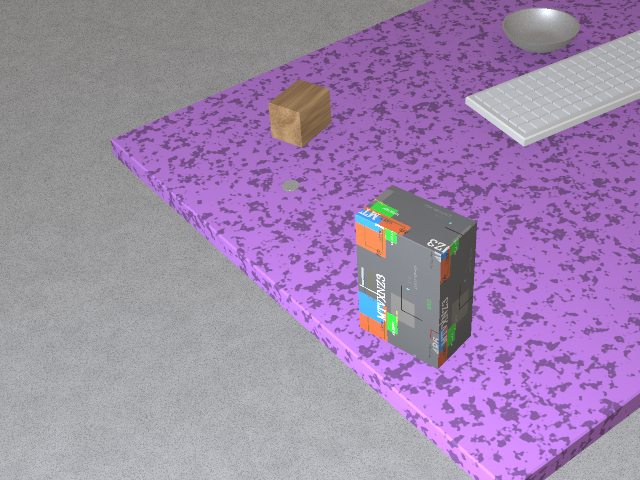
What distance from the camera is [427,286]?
1003 mm

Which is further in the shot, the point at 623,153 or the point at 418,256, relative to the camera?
the point at 623,153

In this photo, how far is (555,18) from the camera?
158.3cm

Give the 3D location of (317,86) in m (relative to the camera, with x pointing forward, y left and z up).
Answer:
(1.401, 0.003, 0.211)

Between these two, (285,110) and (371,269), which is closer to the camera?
(371,269)

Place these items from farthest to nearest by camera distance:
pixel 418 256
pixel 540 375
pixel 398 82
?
pixel 398 82
pixel 540 375
pixel 418 256

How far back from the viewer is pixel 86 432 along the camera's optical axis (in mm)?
2218

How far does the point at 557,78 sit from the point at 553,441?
0.643m

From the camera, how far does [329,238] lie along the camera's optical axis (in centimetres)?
124.0

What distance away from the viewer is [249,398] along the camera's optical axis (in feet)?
7.435

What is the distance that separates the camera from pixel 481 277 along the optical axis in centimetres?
117.1

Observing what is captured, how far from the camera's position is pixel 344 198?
1299mm

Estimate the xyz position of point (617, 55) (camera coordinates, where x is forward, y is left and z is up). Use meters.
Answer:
(1.495, -0.436, 0.270)

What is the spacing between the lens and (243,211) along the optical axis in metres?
1.290

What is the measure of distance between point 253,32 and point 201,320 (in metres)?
1.421

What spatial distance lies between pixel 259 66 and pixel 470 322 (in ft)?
7.894

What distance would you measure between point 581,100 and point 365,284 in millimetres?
520

